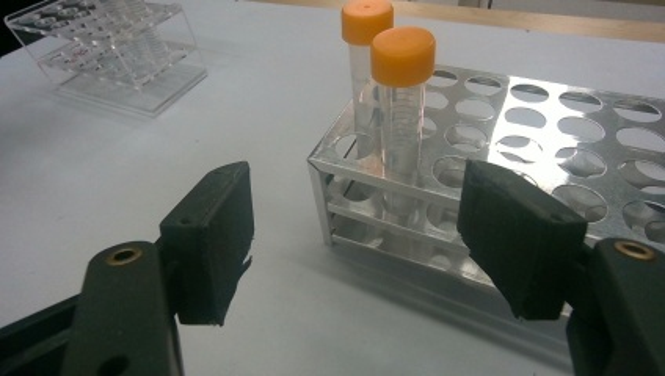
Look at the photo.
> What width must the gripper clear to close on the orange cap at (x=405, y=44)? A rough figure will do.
About 2 cm
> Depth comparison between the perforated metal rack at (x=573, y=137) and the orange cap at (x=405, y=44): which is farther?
The perforated metal rack
